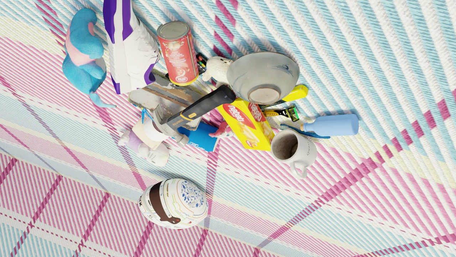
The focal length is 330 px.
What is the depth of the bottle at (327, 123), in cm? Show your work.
Endpoints: (302, 127), (358, 124)
True size ≈ 13.1 cm
Size in the image = √((358 − 302)² + (127 − 124)²) = 56 px
Depth = focal length × true size ÷ size in the image = 330 × 13.1 ÷ 56 = 77.2 cm
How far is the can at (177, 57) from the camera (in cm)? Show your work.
Endpoints: (170, 21), (188, 85)
True size ≈ 13.7 cm
Size in the image = √((188 − 170)² + (85 − 21)²) = 66 px
Depth = focal length × true size ÷ size in the image = 330 × 13.7 ÷ 66 = 68.5 cm
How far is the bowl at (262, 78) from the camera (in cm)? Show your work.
Endpoints: (226, 76), (299, 76)
True size ≈ 14.8 cm
Size in the image = 299 − 226 = 73 px
Depth = focal length × true size ÷ size in the image = 330 × 14.8 ÷ 73 = 66.9 cm
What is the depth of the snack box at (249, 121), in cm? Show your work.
Endpoints: (235, 100), (270, 151)
True size ≈ 15.9 cm
Size in the image = √((270 − 235)² + (151 − 100)²) = 62 px
Depth = focal length × true size ÷ size in the image = 330 × 15.9 ÷ 62 = 84.6 cm
